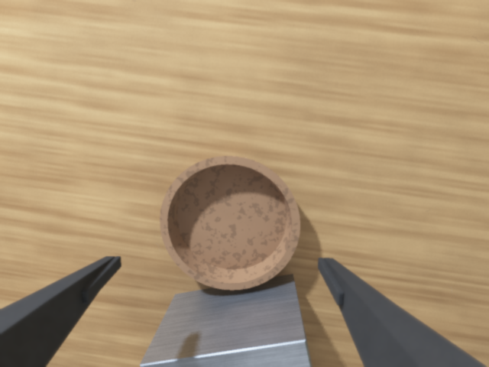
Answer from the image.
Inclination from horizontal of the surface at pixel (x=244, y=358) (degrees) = 0°
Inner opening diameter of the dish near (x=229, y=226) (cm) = 7.3 centimetres
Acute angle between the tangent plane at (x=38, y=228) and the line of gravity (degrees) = 90°
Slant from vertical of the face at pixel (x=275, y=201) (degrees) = 90°
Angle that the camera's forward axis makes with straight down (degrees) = 13°
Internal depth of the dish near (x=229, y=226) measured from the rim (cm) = 1.2 centimetres
